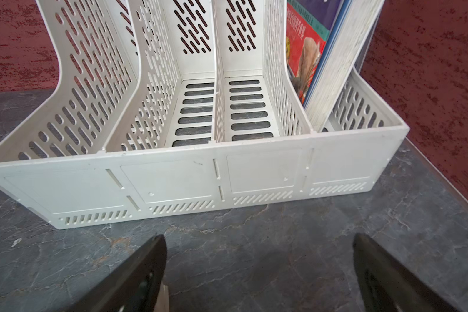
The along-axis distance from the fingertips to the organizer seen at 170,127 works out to 19.9 centimeters.
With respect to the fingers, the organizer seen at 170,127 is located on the left.
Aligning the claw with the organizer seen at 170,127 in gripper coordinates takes 12.7 centimeters left and 3.3 centimeters down.
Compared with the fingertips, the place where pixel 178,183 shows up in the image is higher.
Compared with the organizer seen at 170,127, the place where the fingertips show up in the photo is lower.
